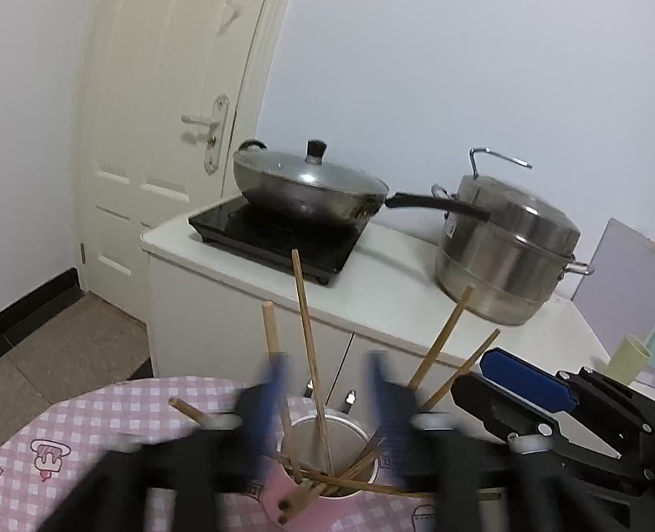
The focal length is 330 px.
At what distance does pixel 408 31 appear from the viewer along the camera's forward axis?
67.7cm

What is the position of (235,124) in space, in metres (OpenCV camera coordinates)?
(-0.273, -0.424, 0.884)

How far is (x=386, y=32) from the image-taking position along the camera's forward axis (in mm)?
692

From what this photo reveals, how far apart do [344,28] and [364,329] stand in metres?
0.777

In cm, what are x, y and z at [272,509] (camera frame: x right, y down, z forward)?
(-4.9, 21.6, 22.8)

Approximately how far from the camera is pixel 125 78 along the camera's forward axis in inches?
35.80

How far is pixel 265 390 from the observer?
0.306ft

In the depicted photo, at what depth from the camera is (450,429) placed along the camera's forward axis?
73 mm

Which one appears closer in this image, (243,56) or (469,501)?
(469,501)

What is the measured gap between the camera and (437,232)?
2.876 ft

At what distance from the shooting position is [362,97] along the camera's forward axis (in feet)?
2.563

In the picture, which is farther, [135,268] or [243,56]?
[135,268]

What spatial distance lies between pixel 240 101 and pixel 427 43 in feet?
1.810

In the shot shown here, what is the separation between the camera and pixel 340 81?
777 mm

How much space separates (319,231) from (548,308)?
2.044 feet

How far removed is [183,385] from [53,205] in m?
1.411

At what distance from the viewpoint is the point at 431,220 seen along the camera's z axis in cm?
87.0

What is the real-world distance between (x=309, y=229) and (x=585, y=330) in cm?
75.9

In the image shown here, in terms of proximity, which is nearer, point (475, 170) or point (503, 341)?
point (503, 341)

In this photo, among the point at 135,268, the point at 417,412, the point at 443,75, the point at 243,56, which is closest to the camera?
the point at 417,412

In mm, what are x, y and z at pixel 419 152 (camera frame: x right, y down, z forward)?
(242, -300, 802)

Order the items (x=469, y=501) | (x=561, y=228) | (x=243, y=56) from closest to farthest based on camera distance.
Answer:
(x=469, y=501), (x=561, y=228), (x=243, y=56)

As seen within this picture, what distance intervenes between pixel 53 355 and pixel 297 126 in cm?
132.9
